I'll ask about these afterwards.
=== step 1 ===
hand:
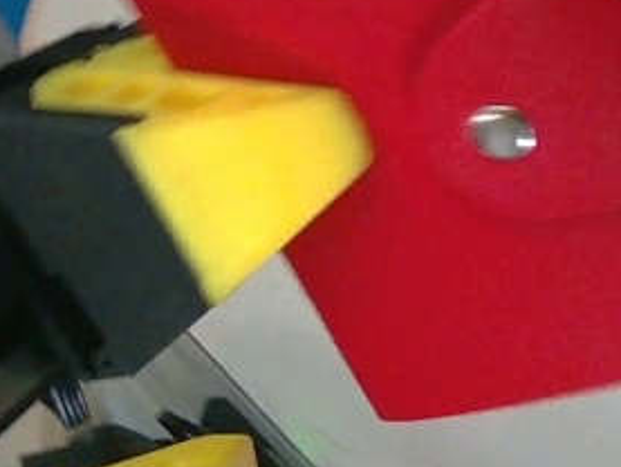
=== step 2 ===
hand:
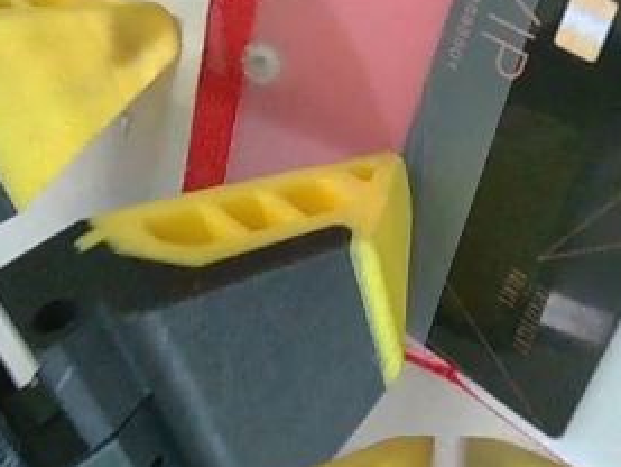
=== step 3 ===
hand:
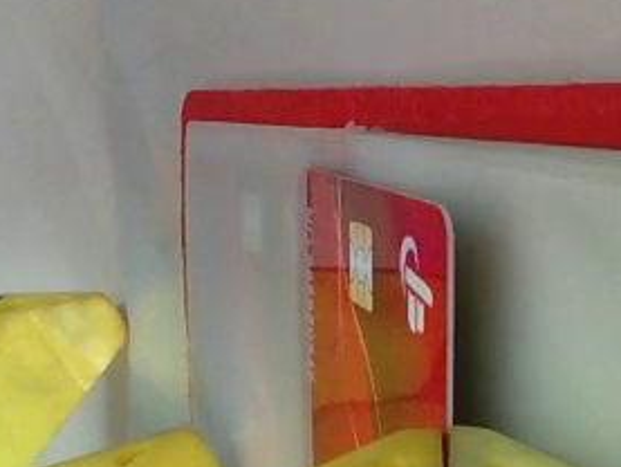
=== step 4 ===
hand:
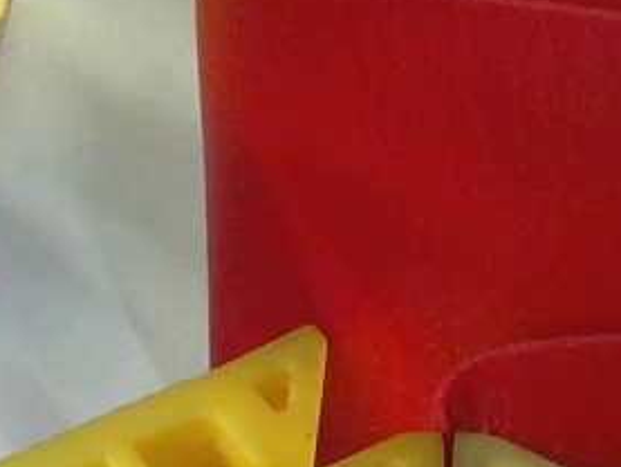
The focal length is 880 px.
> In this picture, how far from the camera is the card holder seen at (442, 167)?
3.9 inches
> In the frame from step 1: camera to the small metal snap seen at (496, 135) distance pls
5.6 inches
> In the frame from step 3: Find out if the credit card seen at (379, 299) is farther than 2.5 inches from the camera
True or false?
true
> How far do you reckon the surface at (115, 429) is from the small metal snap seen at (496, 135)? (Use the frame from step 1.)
15.1 inches
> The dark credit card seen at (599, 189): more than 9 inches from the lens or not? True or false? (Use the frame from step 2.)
false
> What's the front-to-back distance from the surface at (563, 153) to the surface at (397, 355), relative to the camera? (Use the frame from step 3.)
1.0 inches
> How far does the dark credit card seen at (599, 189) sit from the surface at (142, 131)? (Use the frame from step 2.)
5.8 inches
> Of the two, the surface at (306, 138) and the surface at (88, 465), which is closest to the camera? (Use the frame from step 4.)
the surface at (88, 465)
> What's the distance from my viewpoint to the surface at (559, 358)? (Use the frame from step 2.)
6.6 inches
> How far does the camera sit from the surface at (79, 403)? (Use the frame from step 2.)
4.9 inches
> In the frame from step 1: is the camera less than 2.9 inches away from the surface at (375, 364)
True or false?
false
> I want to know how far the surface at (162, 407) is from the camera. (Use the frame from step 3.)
9.2 inches
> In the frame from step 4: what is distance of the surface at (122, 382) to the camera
7.1 inches
